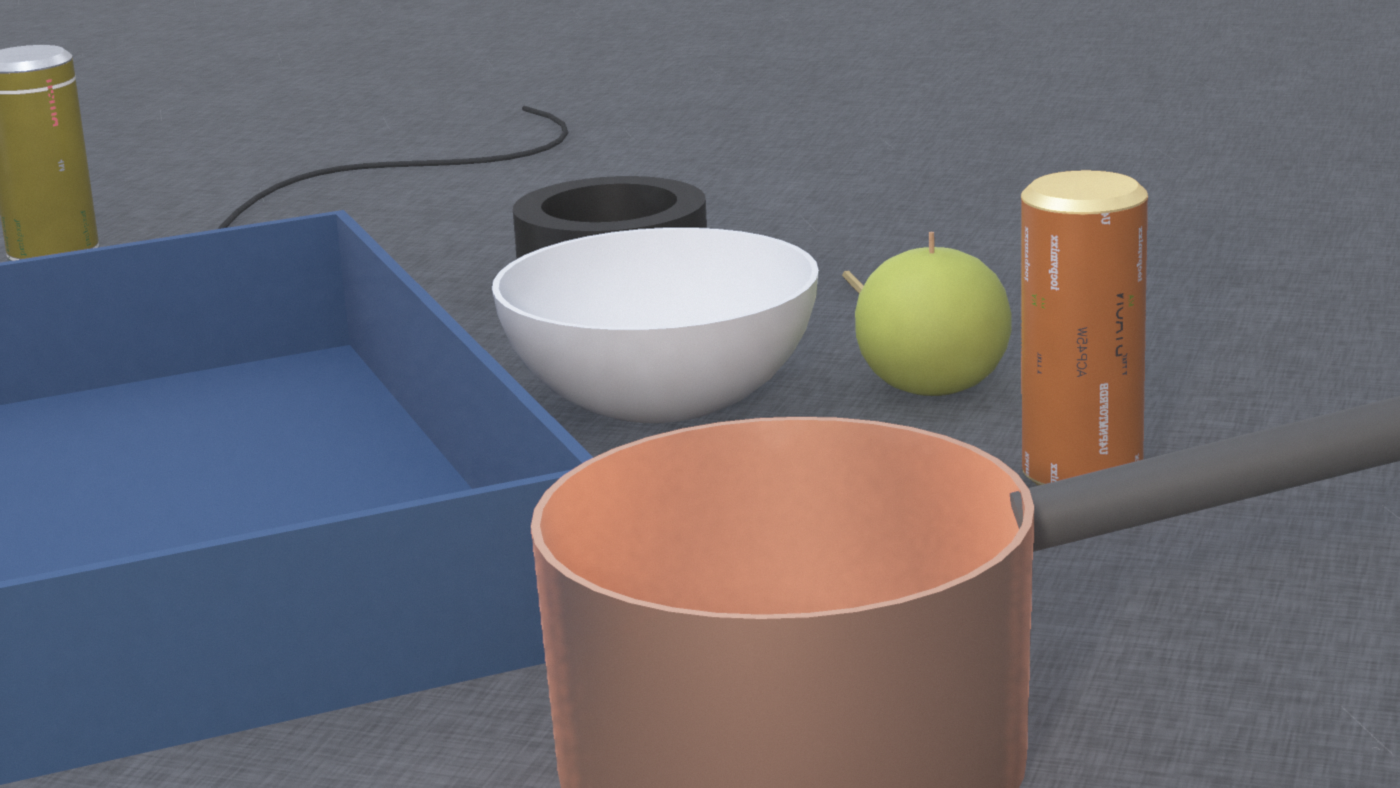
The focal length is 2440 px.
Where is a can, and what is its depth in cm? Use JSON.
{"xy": [1082, 323], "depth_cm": 102.9}
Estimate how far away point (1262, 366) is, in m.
1.199
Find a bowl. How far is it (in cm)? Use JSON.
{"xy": [657, 296], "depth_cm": 125.0}
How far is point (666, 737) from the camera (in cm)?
77.5
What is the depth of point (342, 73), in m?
1.904
